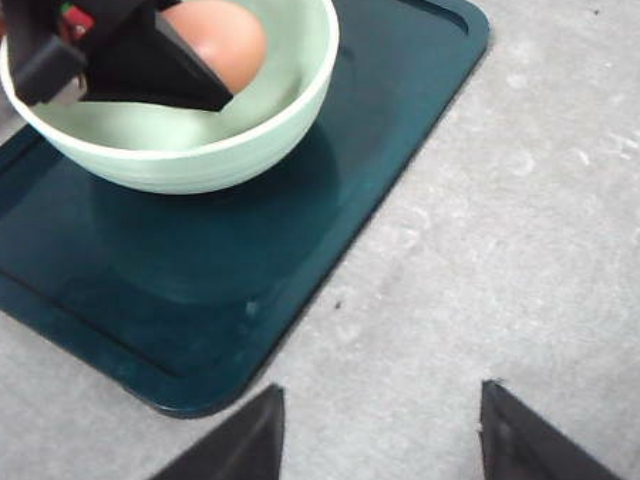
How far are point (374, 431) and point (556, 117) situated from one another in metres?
0.19

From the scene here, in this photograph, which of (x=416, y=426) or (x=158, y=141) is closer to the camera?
(x=416, y=426)

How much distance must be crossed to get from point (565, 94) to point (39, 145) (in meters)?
0.26

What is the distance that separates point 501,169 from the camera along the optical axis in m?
0.31

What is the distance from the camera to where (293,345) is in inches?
10.38

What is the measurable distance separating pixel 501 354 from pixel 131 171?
0.16 m

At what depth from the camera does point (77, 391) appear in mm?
258

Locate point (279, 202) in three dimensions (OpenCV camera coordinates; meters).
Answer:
(-0.018, -0.017, 0.298)

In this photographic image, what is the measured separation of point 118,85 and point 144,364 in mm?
108

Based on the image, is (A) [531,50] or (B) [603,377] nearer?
(B) [603,377]

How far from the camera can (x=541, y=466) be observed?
0.09m

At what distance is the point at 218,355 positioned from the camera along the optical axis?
25.9 cm

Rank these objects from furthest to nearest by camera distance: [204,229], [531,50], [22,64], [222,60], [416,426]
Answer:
[531,50], [204,229], [222,60], [416,426], [22,64]

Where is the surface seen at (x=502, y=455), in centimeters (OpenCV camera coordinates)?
(3.0, 3.5, 10.2)

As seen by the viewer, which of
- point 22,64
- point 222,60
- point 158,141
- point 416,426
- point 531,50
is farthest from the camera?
point 531,50

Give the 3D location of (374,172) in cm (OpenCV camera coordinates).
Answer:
(2.6, -3.2, 30.0)

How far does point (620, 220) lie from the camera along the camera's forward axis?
289 millimetres

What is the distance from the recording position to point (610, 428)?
0.785ft

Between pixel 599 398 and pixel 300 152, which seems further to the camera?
pixel 300 152

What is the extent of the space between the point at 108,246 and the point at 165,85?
0.247 feet

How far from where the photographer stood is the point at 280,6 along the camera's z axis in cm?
30.2

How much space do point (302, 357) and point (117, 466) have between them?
7.7cm

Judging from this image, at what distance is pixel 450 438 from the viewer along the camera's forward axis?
0.789 feet
